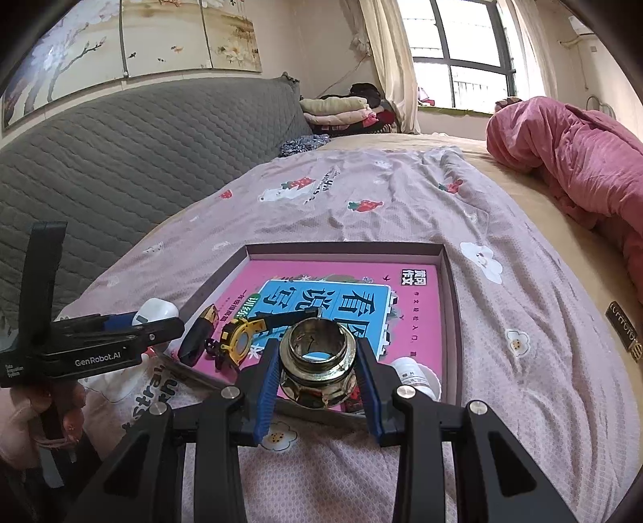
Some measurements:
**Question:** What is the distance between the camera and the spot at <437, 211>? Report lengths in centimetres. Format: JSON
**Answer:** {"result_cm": 42.9}

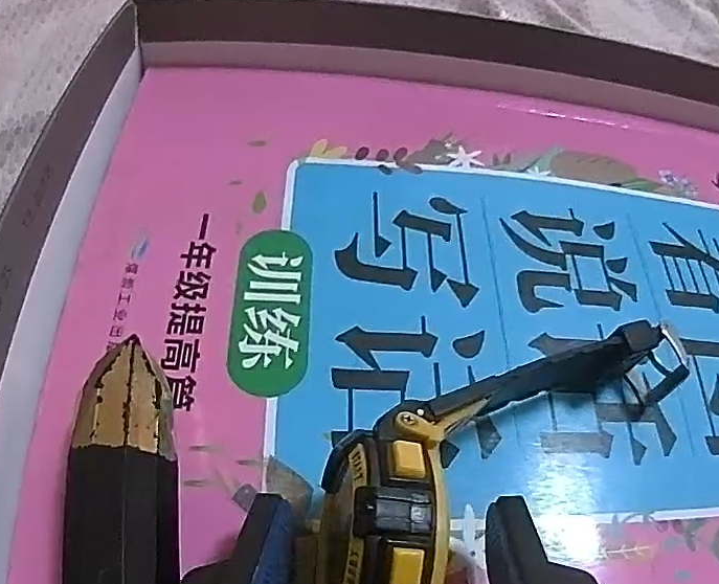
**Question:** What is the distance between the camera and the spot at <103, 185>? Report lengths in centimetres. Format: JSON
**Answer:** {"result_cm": 18.7}

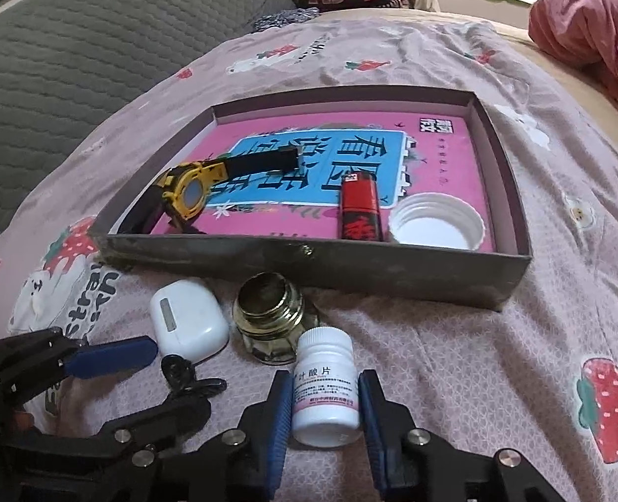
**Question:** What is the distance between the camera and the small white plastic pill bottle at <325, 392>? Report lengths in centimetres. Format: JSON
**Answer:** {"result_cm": 10.0}

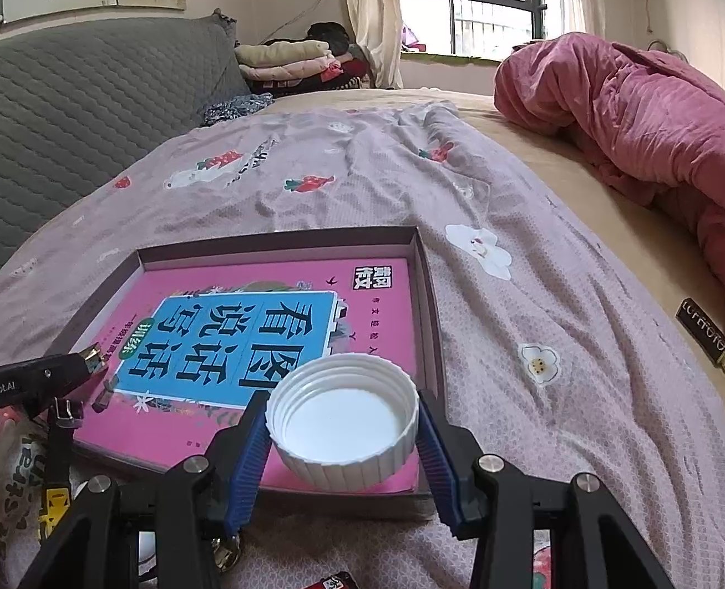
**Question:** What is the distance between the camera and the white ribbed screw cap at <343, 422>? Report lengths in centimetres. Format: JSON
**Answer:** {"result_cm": 10.9}

